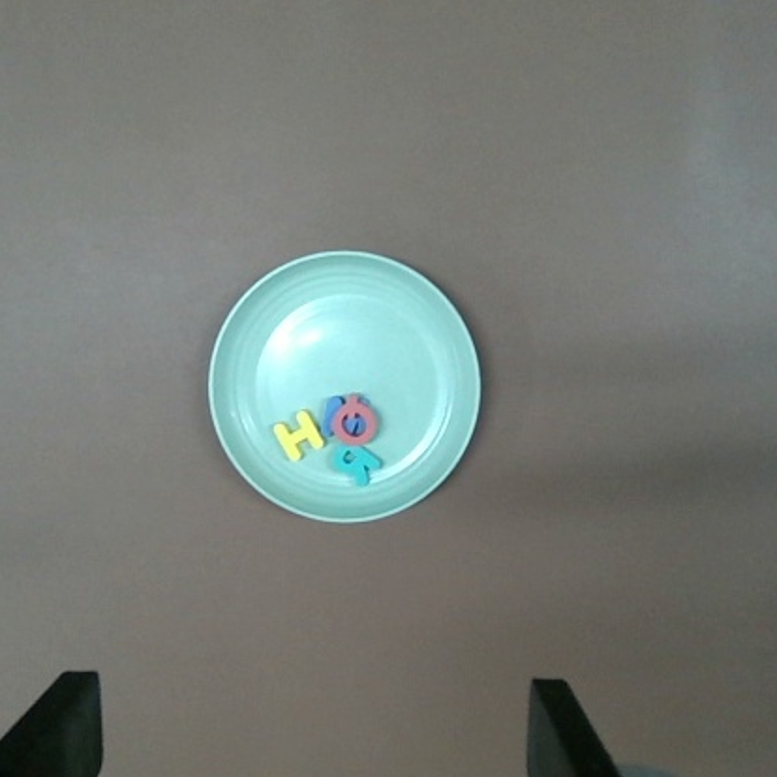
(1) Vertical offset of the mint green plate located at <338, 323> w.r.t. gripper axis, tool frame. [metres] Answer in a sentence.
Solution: According to the wrist camera, the mint green plate sits relative to the claw's center line at 0.115 meters up.
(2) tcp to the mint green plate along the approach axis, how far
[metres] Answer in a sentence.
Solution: The approach-axis offset between the TCP and the mint green plate is 0.396 meters.
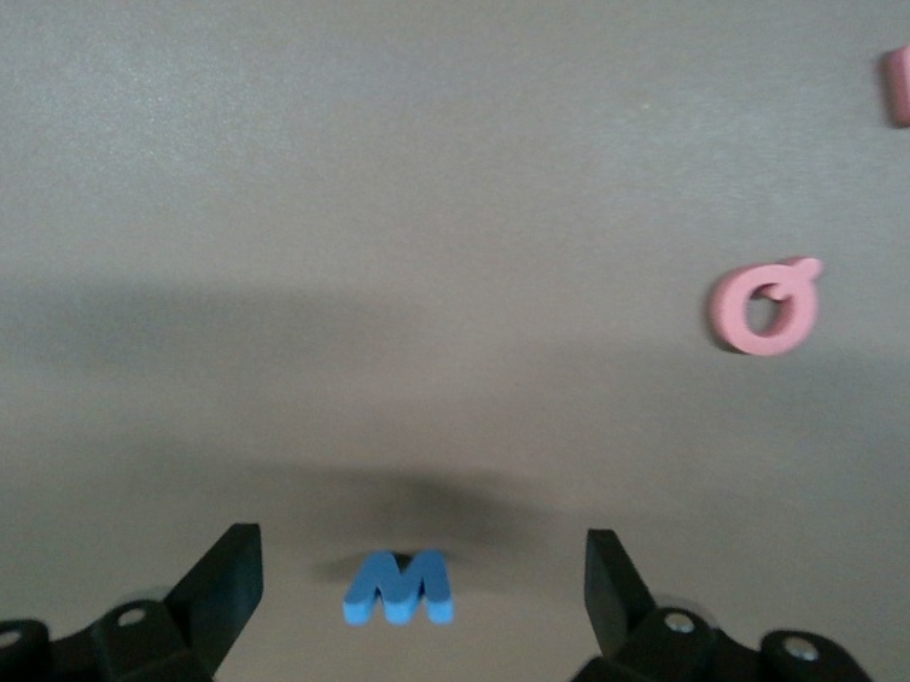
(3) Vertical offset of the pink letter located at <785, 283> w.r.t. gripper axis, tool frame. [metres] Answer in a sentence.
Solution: According to the wrist camera, the pink letter located at <785, 283> sits relative to the claw's center line at 0.082 meters up.
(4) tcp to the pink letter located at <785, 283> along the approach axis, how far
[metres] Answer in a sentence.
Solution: The approach-axis offset between the TCP and the pink letter located at <785, 283> is 0.029 meters.
